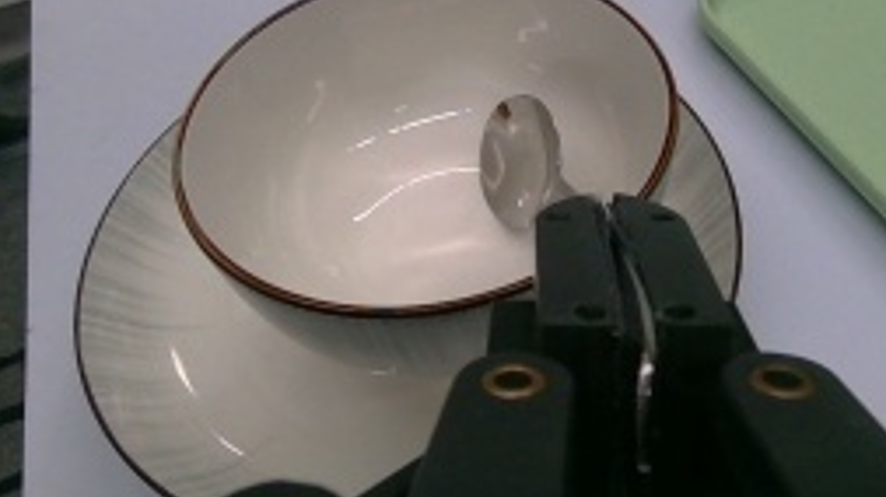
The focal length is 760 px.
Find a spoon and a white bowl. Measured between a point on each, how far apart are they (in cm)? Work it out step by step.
Spoon: at (537, 183), depth ≈ 18.6 cm
White bowl: at (327, 159), depth ≈ 21.6 cm
Offset in the image plane ≈ 6.0 cm
Depth offset = 21.6 − 18.6 = 3.0 cm
Straight-line distance = √(offset in the image plane² + depth offset²) = √(6.0² + 3.0²) = 6.7 cm
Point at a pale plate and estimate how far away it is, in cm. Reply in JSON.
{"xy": [232, 411], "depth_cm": 19.5}
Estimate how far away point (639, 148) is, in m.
0.18
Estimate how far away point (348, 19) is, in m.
0.21
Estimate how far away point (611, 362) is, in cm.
8.1
